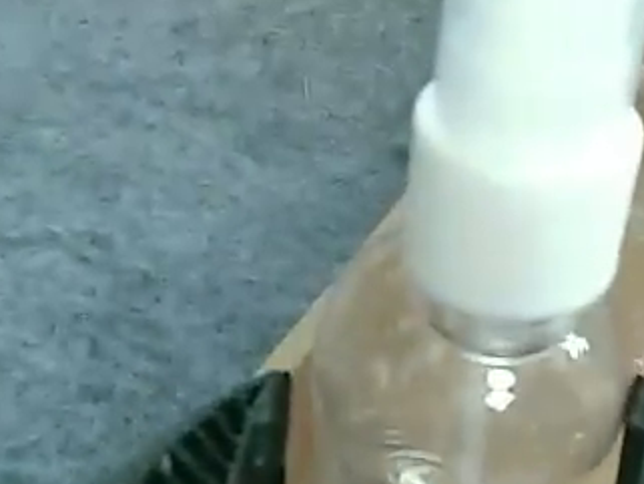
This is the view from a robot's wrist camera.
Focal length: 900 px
Tell me how far into the scene point column 25, row 131 sits, measured from the camera. (Unit: millimeters) Answer in a sentence. -> The estimated depth of point column 25, row 131 from the camera is 242mm.
I want to know how far point column 199, row 93 is from point column 95, row 270. (Unit: millimeters) Tell me briefly. -> Straight-line distance, point column 199, row 93 to point column 95, row 270: 60mm.
quick q: point column 223, row 302 under 100mm from the cam? (yes/no) -> No.
checking depth order, point column 247, row 41 or point column 514, row 390 nearer the camera? Answer in a sentence. -> Comparing how far point column 247, row 41 and point column 514, row 390 are from the camera, the nearer is point column 514, row 390.
What distance separates point column 95, row 270 from the camera? (Unit: millimeters) Answer in a sentence. -> Seen from the camera, point column 95, row 270 lies at a depth of 220mm.
Along the viewing direction, how far away is point column 199, row 93? (Unit: millimeters) Answer in a sentence. -> Measured from the camera, point column 199, row 93 is 251mm away.
